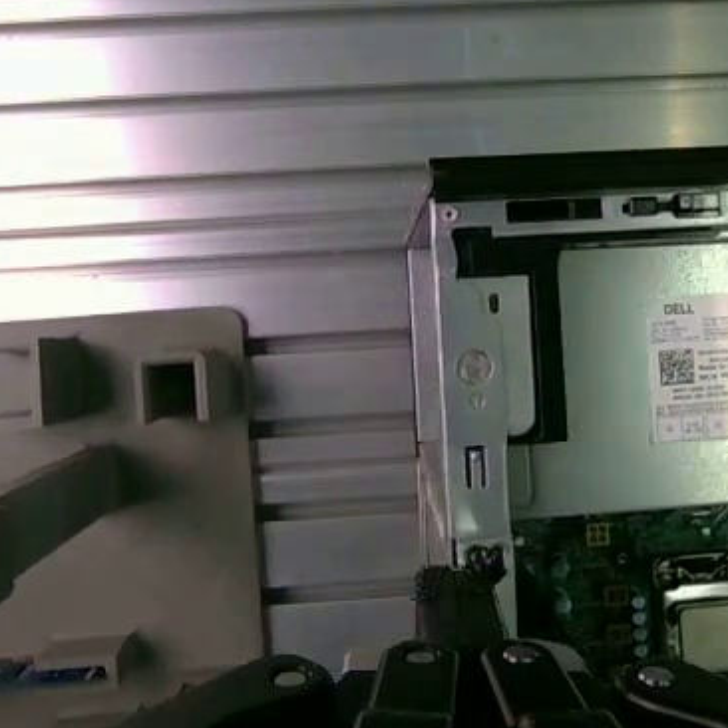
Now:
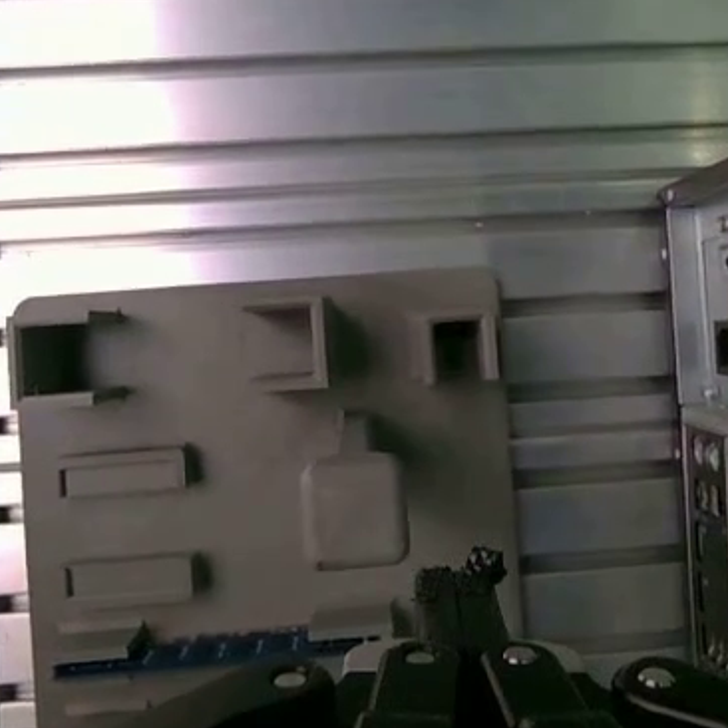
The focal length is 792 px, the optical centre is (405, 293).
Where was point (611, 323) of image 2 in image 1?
[358, 362]
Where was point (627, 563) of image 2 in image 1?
[372, 597]
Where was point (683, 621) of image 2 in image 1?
hidden
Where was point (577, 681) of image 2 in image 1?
on the gripper
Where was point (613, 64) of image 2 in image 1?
[365, 108]
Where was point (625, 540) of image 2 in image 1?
[370, 574]
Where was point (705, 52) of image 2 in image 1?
[458, 95]
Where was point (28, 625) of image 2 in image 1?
out of view
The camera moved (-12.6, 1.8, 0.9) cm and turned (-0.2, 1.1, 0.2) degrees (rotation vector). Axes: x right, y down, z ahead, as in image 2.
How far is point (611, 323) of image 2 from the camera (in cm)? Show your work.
Same point in image 1: (358, 362)
Lens distortion: small
Corrected for the turn = (358, 362) rotated by (0.2, -1.1, -0.2) degrees = (343, 359)
Parallax in x = 343 − 611 = -268 px
Pixels from centre = 343 − 405 = -62 px
Depth = (focal length × move right − pixels from centre × move ahead) ÷ parallax = (792 × (-12.6) − (-62) × 0.9) ÷ (-268) = (-9979.2 − (-55.8)) ÷ (-268) = -9923.4 ÷ (-268) = 37.0 cm
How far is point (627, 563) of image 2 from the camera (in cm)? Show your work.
Same point in image 1: (372, 597)
Lens distortion: small
Corrected for the turn = (372, 597) rotated by (0.2, -1.1, -0.2) degrees = (358, 594)
Parallax in x = 358 − 627 = -269 px
Pixels from centre = 358 − 405 = -47 px
Depth = (focal length × move right − pixels from centre × move ahead) ÷ parallax = (792 × (-12.6) − (-47) × 0.9) ÷ (-269) = (-9979.2 − (-42.3)) ÷ (-269) = -9936.9 ÷ (-269) = 36.9 cm
